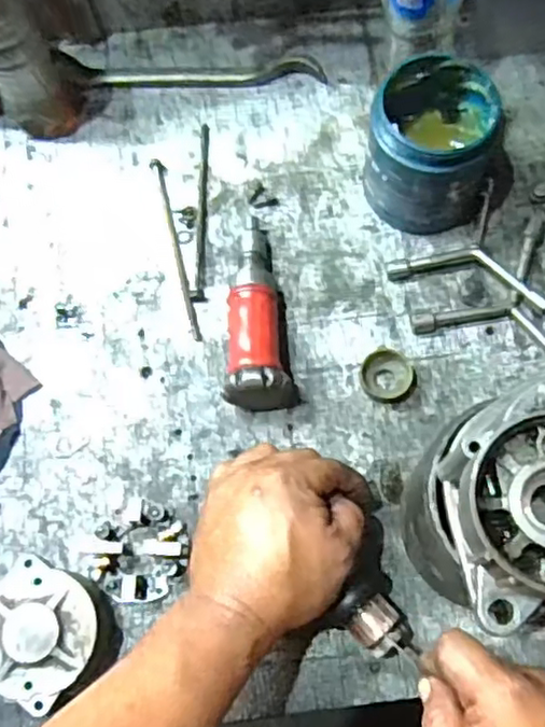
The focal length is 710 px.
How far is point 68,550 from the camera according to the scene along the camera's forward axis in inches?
20.04

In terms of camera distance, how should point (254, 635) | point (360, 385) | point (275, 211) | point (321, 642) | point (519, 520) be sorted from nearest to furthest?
1. point (519, 520)
2. point (254, 635)
3. point (321, 642)
4. point (360, 385)
5. point (275, 211)

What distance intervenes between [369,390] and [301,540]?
161 millimetres

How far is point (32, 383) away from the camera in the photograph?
1.810ft

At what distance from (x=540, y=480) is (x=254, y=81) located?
45.8cm

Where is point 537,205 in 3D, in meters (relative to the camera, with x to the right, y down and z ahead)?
(0.217, -0.129, 0.575)

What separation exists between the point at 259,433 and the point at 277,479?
0.11 meters

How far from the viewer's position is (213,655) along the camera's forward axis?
0.37m

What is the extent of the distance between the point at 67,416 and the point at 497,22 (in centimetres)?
50.8

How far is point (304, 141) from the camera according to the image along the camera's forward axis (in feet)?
2.01

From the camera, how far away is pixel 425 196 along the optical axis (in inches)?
21.42

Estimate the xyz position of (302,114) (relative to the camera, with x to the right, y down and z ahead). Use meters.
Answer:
(0.026, -0.214, 0.621)

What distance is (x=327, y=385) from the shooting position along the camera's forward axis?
539 millimetres

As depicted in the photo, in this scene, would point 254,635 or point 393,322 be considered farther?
point 393,322

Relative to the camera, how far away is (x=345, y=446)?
0.52 metres

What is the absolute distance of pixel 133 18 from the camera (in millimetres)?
649

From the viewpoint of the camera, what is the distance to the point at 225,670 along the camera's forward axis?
0.37m

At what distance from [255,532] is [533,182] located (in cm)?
38.0

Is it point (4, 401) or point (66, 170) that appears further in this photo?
point (66, 170)

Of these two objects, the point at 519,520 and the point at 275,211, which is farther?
the point at 275,211

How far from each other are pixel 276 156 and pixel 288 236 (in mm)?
77

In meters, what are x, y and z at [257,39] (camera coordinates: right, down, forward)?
(-0.012, -0.292, 0.655)

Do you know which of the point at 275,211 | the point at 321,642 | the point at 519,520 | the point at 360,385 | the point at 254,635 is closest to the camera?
the point at 519,520
